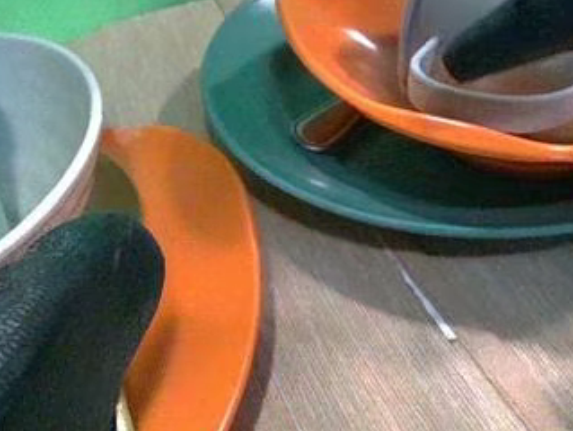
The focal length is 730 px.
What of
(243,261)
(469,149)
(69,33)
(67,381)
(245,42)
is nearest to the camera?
(67,381)

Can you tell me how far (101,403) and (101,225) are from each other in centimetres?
2.1

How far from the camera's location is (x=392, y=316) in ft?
0.788

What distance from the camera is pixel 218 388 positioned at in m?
0.217

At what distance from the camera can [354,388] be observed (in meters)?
0.223

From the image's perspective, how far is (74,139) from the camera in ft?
0.832

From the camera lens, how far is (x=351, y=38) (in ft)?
0.929

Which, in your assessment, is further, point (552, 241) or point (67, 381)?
point (552, 241)

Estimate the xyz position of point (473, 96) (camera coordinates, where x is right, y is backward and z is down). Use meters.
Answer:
(0.056, -0.217, -0.036)

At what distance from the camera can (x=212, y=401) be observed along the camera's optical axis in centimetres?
21.4

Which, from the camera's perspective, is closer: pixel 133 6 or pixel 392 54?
pixel 392 54

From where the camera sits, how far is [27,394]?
2.62 inches

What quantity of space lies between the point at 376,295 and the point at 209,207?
72 mm

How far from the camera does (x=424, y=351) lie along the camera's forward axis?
22.9 cm

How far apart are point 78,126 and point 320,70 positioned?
0.084 m

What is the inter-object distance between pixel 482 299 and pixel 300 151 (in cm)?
8.7

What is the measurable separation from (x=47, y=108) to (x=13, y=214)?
40 mm

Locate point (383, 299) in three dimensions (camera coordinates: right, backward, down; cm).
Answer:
(3.3, -24.6, 2.8)

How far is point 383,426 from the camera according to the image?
0.212 meters

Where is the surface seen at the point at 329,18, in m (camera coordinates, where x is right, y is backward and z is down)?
(0.017, -0.284, -0.076)

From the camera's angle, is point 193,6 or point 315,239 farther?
point 193,6

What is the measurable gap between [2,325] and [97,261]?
0.049ft

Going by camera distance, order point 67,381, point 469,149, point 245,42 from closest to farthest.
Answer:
point 67,381
point 469,149
point 245,42
